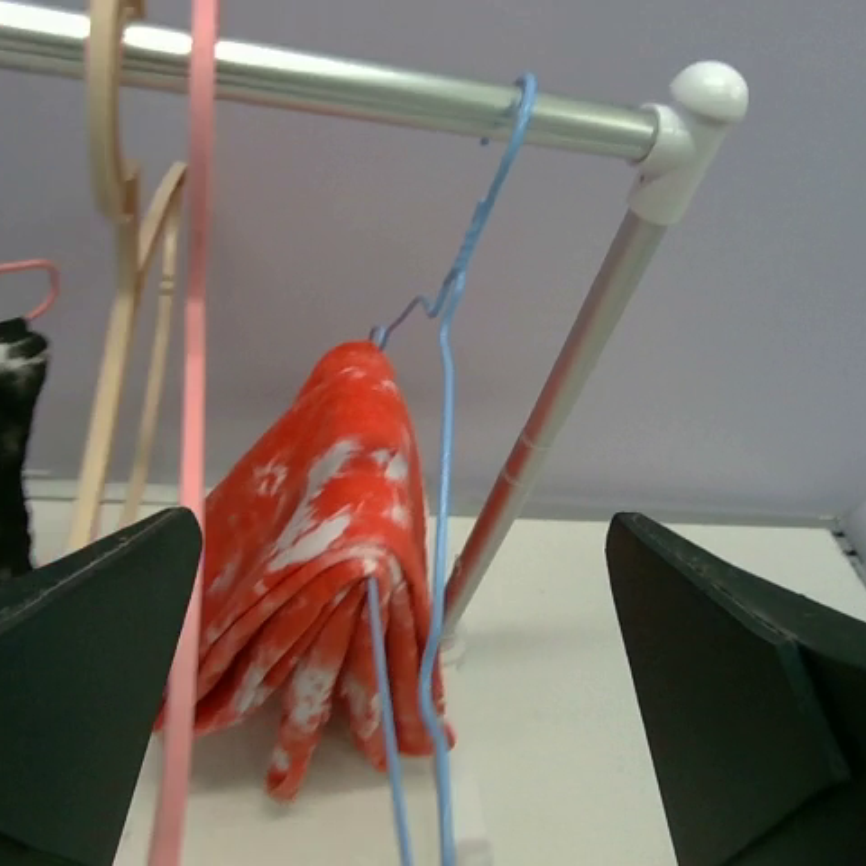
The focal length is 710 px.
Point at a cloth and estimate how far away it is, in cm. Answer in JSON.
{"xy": [318, 513], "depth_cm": 37.9}
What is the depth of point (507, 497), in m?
0.46
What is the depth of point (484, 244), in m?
0.56
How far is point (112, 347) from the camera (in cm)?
25.1
